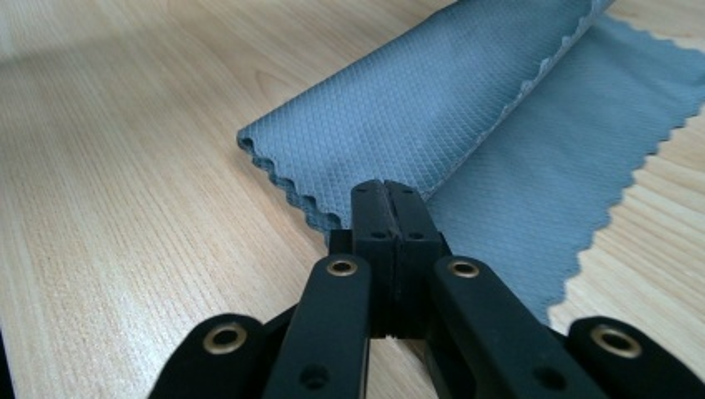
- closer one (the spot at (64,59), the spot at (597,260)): the spot at (597,260)
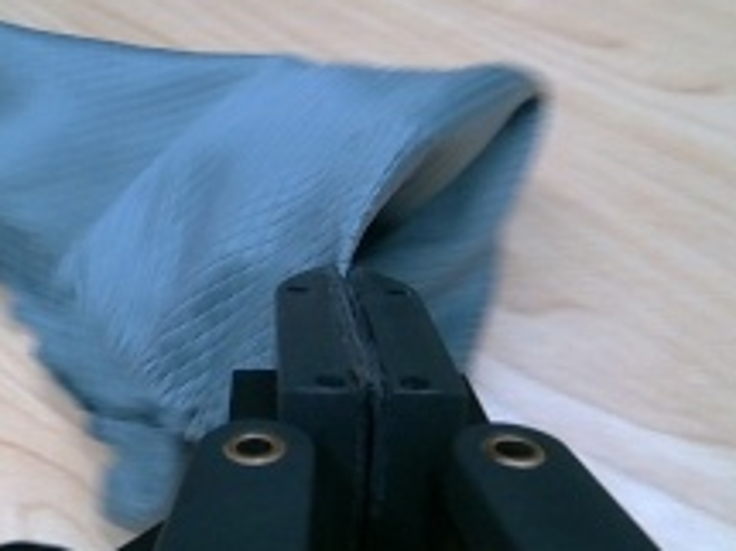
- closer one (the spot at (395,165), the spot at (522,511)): the spot at (522,511)
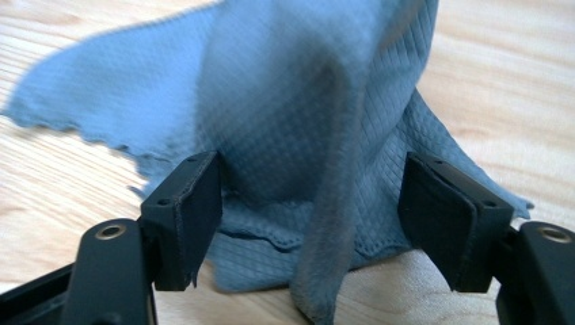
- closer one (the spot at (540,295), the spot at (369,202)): the spot at (540,295)
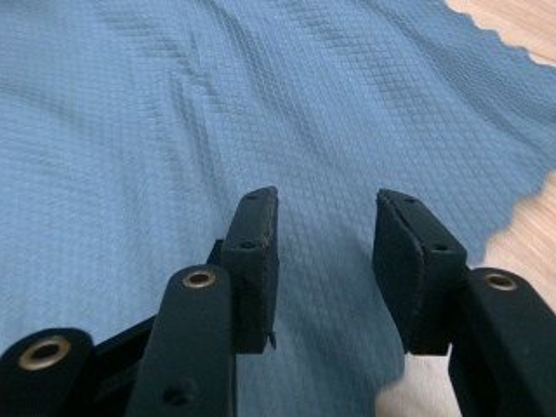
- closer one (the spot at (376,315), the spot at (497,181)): the spot at (376,315)
